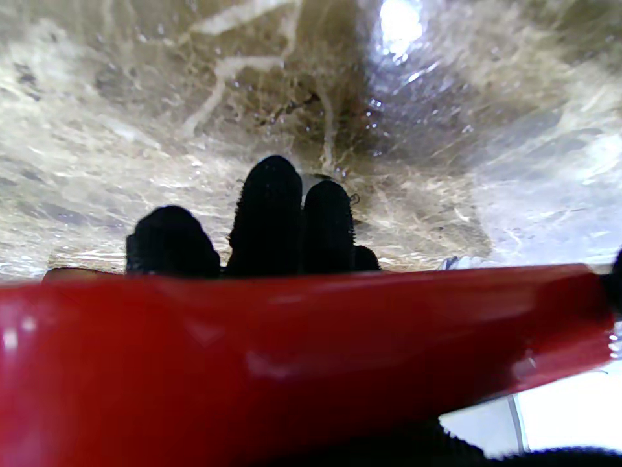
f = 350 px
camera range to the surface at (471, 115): 9.3cm
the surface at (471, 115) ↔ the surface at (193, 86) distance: 7.1cm
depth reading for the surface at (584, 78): 8.1cm
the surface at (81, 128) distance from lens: 9.6cm
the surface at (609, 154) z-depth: 10.9cm
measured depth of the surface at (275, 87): 8.4cm
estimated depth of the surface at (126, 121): 9.4cm
